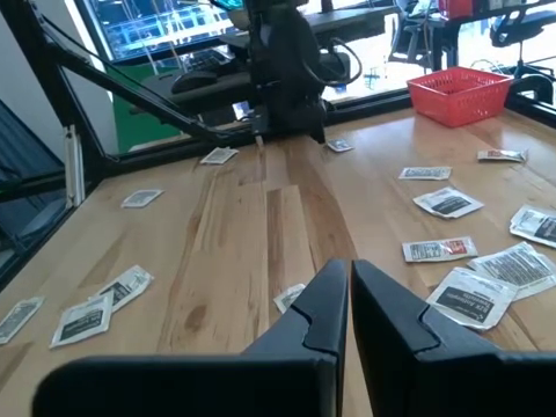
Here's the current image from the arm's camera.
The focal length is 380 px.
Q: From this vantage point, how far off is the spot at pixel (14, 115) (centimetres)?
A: 278.5cm
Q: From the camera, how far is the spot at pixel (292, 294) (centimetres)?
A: 32.9cm
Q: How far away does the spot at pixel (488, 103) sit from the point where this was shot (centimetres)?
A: 54.7cm
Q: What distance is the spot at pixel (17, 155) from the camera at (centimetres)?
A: 266.7cm
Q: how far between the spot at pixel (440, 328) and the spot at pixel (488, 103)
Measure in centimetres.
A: 59.6cm
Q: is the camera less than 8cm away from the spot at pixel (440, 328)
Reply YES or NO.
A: YES
